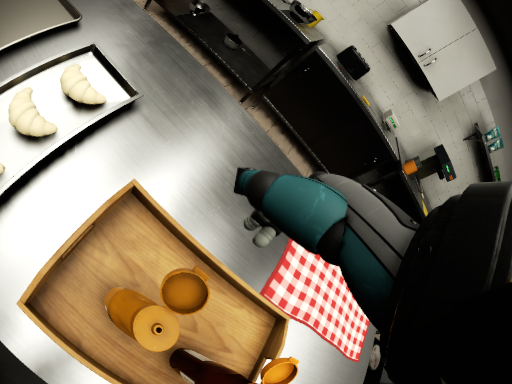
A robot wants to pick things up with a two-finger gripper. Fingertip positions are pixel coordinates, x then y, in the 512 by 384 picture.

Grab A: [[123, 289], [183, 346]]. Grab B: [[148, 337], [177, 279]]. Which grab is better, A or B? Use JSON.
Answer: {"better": "A", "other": "too_narrow"}

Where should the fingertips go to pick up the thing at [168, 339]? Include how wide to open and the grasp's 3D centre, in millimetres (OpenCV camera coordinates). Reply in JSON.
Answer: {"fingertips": [[135, 287], [189, 325]], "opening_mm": 58, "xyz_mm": [-78, 97, 166]}

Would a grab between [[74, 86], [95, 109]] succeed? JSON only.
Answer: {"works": false, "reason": "finger_hits_object"}

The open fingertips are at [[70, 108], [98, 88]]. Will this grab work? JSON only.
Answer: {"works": true}

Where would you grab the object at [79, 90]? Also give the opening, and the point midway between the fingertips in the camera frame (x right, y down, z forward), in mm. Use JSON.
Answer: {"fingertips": [[55, 95], [93, 82]], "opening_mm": 80, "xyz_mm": [-322, -184, 297]}

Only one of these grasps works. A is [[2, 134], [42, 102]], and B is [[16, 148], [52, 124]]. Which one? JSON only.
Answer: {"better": "A", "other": "slips"}

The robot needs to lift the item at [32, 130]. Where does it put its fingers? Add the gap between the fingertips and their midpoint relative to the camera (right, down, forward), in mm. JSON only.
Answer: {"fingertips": [[6, 130], [41, 107]], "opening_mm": 74, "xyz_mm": [-367, -116, 222]}

